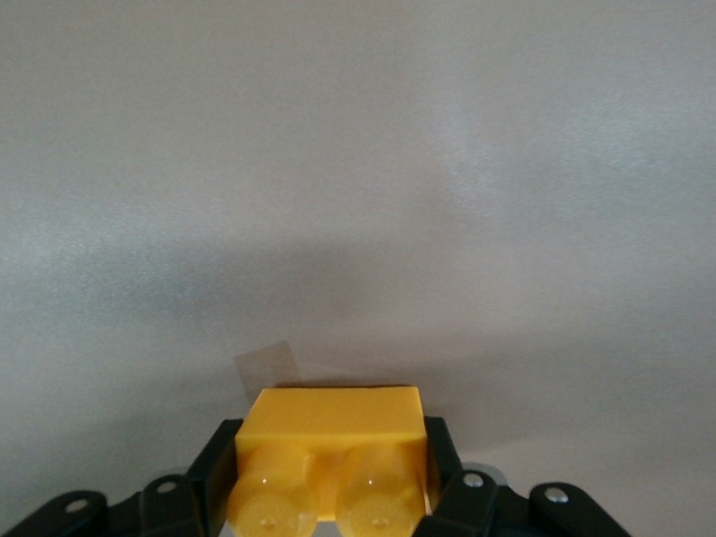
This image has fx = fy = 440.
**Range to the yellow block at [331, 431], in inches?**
Roughly 5.7 inches from the viewpoint.

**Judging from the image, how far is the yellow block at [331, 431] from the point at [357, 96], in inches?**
That's roughly 4.8 inches.

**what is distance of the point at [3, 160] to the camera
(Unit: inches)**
The camera is 6.7 inches from the point at [3, 160].

